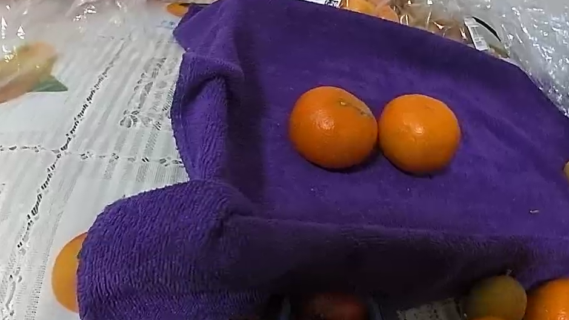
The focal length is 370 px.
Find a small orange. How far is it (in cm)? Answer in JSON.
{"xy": [330, 126], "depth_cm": 15.8}
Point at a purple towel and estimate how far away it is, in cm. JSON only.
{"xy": [182, 260], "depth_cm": 9.4}
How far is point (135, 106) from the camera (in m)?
0.17
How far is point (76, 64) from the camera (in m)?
0.18
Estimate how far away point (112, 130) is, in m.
0.16
